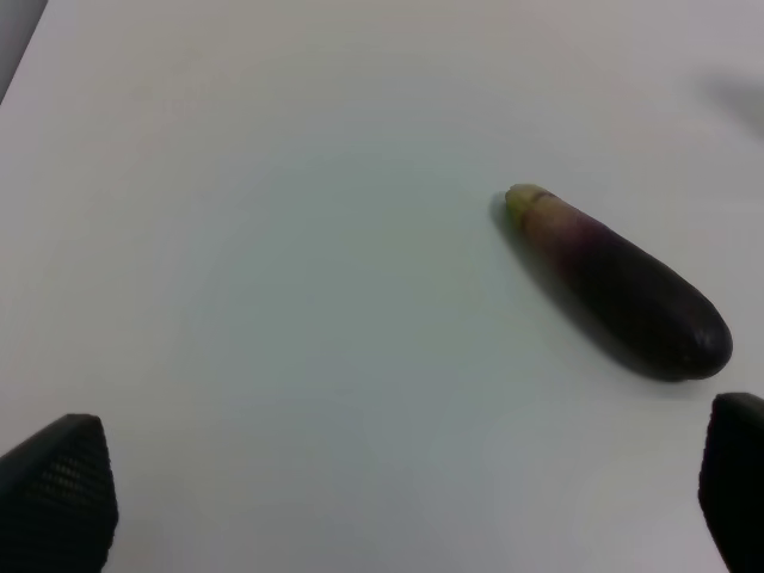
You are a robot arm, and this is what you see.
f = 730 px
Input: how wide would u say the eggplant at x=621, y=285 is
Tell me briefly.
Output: The eggplant at x=621, y=285 has a width of 4.4 centimetres.
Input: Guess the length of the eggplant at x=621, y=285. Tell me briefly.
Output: The estimate for the length of the eggplant at x=621, y=285 is 15.2 centimetres.
